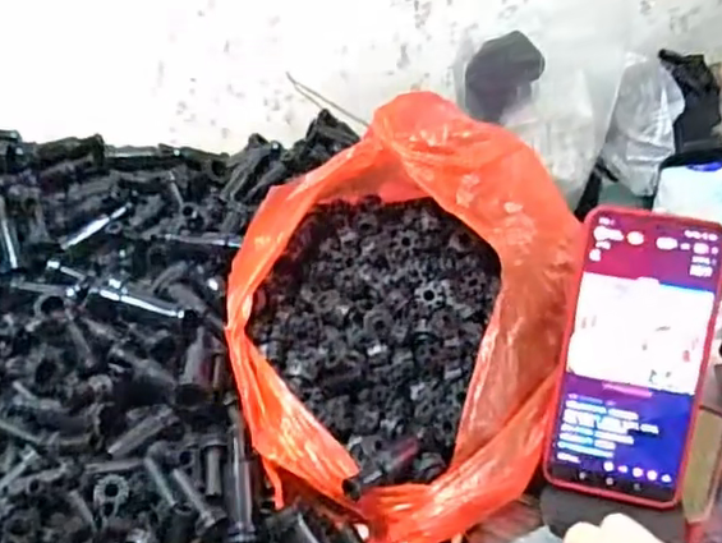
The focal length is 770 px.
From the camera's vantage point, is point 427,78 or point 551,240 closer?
point 551,240

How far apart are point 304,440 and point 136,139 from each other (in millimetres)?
389

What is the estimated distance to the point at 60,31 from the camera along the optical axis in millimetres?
663

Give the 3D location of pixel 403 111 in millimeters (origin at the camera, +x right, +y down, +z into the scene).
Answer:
(29, -110, 529)

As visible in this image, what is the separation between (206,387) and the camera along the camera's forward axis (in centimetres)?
45.9

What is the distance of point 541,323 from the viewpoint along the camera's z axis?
1.530 feet

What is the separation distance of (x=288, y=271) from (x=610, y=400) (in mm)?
224

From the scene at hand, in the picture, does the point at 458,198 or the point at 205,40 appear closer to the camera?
the point at 458,198

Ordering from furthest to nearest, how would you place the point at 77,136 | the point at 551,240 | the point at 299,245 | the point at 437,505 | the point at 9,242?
the point at 77,136 → the point at 9,242 → the point at 299,245 → the point at 551,240 → the point at 437,505

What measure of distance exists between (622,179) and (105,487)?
498mm

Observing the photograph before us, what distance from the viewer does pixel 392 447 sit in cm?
44.9

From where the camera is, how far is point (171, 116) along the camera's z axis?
71.2 centimetres

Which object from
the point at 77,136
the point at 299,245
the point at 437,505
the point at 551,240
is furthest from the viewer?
the point at 77,136

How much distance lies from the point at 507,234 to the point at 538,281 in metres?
0.03

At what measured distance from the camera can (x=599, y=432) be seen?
448 millimetres

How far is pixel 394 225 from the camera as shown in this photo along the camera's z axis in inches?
22.76

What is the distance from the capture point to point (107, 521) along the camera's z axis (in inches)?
16.44

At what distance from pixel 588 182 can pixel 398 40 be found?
21.8 cm

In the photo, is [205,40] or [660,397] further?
[205,40]

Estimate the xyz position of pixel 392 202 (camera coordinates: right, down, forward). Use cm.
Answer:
(2.5, -5.3, 59.5)

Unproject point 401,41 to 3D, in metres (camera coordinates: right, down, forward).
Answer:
(0.038, -0.214, 0.713)

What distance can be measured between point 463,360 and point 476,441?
2.41 inches

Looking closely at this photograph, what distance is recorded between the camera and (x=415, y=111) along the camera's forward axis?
1.749 feet
